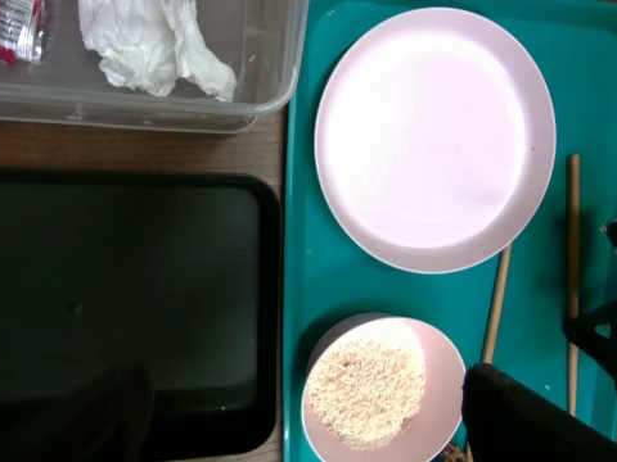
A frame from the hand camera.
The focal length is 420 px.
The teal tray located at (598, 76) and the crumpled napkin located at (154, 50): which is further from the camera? I think the teal tray.
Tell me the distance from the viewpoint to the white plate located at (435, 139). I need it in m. Close to 0.314 m.
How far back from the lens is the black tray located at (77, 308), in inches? 11.2 in or so.
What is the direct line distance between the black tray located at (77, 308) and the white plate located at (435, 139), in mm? roughly 283 mm
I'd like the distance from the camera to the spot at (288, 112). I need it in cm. 28.4 cm, roughly.
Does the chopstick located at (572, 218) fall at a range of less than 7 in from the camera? No
